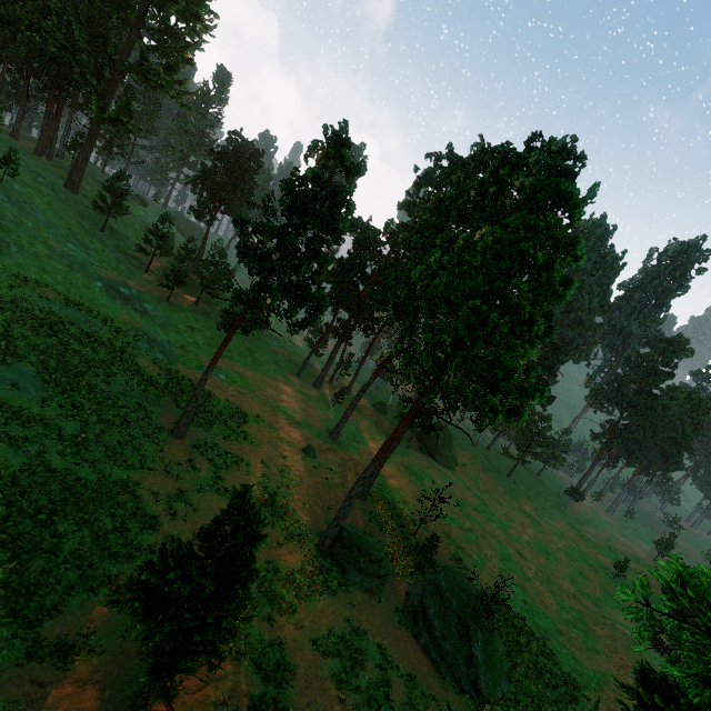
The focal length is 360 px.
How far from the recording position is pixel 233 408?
35781mm

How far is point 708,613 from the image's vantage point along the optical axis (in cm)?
265

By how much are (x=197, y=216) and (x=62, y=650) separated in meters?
54.8

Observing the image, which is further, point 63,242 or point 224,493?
point 63,242

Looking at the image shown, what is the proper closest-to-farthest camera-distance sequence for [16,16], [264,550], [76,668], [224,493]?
[76,668] → [264,550] → [224,493] → [16,16]

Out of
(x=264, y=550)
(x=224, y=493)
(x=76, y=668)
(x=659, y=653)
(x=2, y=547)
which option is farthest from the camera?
(x=659, y=653)

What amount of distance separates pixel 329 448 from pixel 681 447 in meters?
72.8

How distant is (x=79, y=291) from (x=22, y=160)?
2886 centimetres

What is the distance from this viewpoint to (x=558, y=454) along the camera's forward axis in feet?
237

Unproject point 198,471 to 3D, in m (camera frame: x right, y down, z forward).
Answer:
(-11.05, 8.16, 25.00)

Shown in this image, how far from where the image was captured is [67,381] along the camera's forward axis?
75.5ft

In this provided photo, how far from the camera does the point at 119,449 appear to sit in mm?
22562

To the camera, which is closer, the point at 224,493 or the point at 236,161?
the point at 224,493

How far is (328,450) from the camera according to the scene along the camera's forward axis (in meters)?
40.2

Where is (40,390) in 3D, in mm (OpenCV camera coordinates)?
(-18854, 2095, 21281)

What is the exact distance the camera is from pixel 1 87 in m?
61.7

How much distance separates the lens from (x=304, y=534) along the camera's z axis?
2638cm

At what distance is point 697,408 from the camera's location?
227 ft

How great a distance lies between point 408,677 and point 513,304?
22.2m

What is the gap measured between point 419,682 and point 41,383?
93.0 ft

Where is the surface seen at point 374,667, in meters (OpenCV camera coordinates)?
(1.08, 17.27, 19.70)

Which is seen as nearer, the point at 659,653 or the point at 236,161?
the point at 659,653

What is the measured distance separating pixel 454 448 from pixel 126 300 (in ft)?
180
